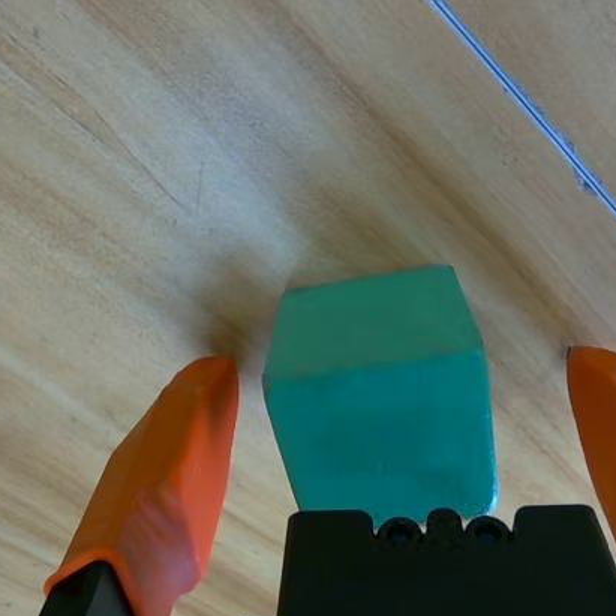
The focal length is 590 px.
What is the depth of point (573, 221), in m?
0.133
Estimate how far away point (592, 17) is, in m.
0.113
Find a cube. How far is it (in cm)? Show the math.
Pixel: (381, 394)
Edge pixels: (271, 421), (489, 385)
Span in pixels = √((489 − 271)² + (421 − 385)²) = 221 px
True span ≈ 4.0 cm
Depth = focal length × true span ÷ span in pixels = 590 × 4.0 ÷ 221 = 10.7 cm
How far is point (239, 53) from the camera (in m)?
0.115
